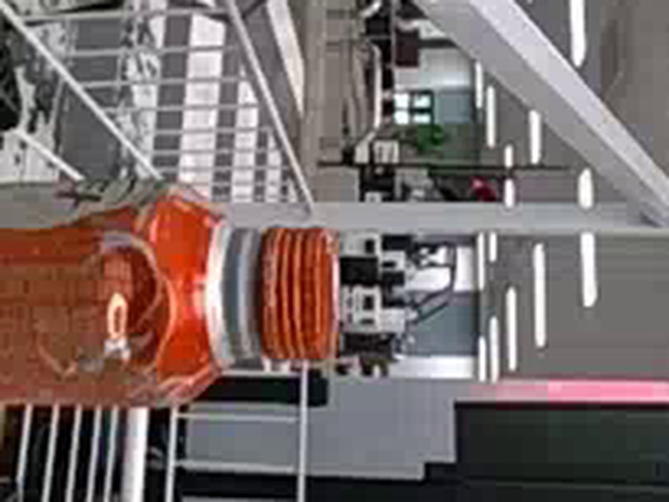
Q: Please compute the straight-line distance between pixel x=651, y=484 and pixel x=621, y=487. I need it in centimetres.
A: 5 centimetres.
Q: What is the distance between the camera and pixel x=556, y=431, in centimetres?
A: 131 centimetres.
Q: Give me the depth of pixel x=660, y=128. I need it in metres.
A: 4.46 metres.
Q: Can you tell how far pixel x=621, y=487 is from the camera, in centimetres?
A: 123 centimetres.
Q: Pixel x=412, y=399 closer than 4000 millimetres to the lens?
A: Yep.
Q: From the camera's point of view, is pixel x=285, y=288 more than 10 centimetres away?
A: Yep.
